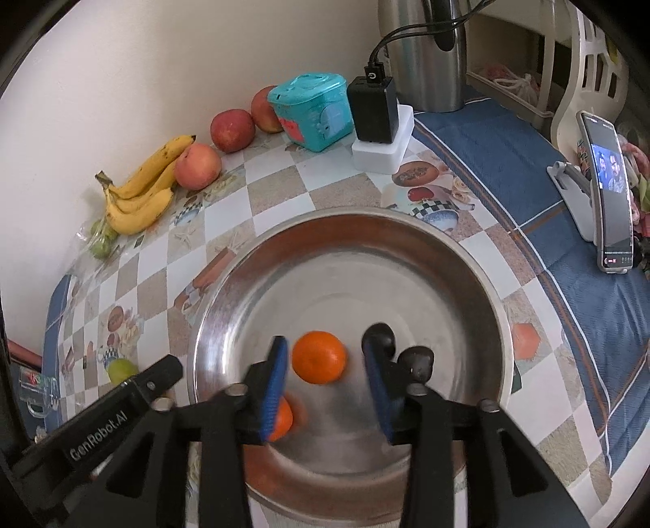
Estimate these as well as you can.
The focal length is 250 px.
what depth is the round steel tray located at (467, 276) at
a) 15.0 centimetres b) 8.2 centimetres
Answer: a) 15.0 centimetres
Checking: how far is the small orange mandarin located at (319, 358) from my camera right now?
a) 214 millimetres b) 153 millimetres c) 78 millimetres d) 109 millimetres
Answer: b) 153 millimetres
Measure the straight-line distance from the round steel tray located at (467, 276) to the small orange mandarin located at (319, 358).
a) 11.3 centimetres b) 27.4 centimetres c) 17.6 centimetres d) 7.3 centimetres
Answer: a) 11.3 centimetres
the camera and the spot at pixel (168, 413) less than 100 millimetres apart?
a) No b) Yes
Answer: b) Yes
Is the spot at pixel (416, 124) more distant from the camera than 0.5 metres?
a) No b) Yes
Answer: a) No
